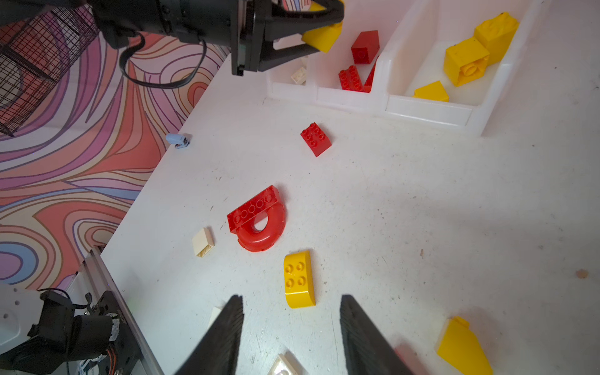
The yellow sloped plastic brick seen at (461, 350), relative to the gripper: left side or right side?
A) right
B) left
A
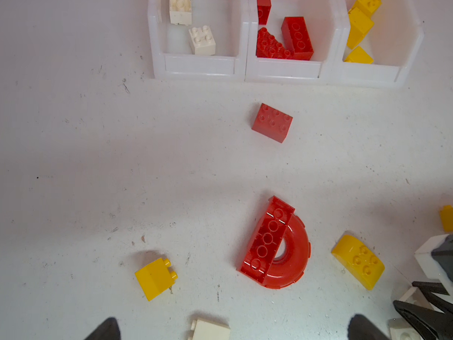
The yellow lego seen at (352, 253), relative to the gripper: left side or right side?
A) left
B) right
B
